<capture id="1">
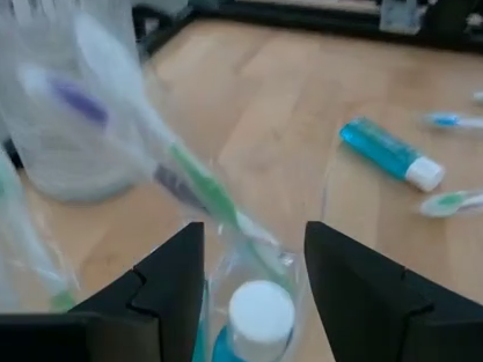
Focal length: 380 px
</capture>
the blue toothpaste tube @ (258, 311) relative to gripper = 3 mm to the right, 32 mm down, 5 mm forward
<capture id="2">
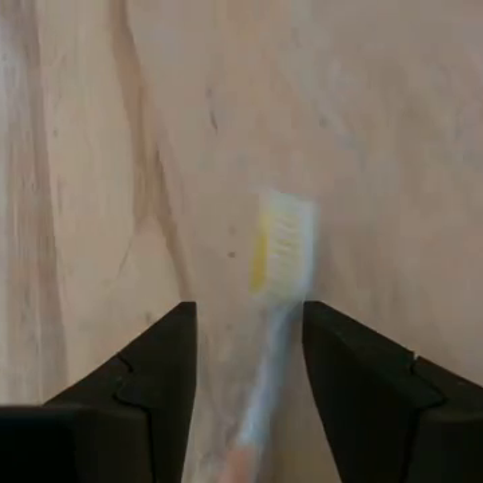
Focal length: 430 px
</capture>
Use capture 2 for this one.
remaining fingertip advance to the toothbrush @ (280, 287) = 18 mm
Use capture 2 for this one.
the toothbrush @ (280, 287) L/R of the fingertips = Right
